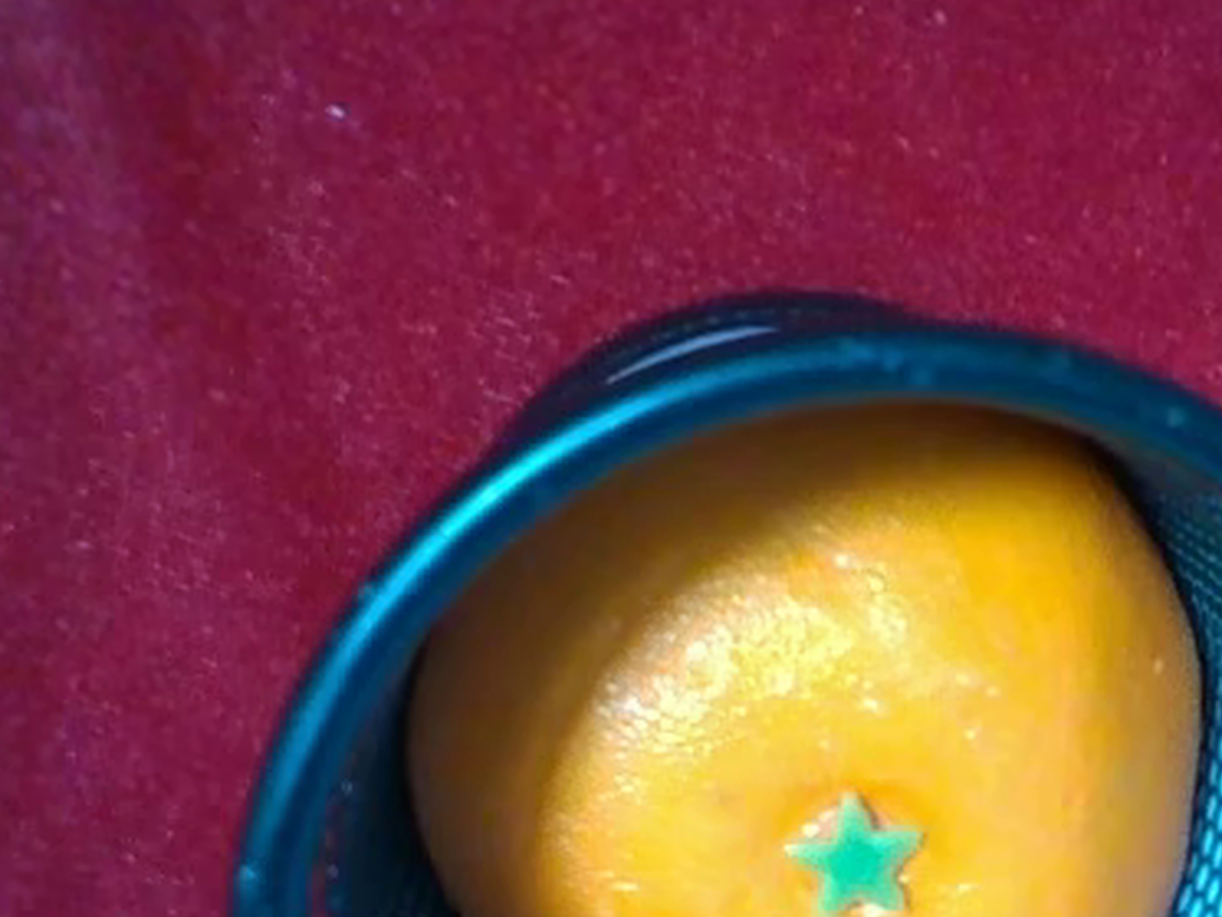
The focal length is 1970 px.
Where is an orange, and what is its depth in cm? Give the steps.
Position in the image: (803, 741)
Edges: (465, 914), (1188, 624)
Size in pixels = sqrt((1188 - 465)**2 + (914 - 624)**2) = 779 px
Physical size ~ 6.9 cm
Depth = focal length * physical size / size in pixels = 1970 * 6.9 / 779 = 17.4 cm
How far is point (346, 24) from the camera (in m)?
0.214
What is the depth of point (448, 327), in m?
0.221
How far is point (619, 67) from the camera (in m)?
0.219
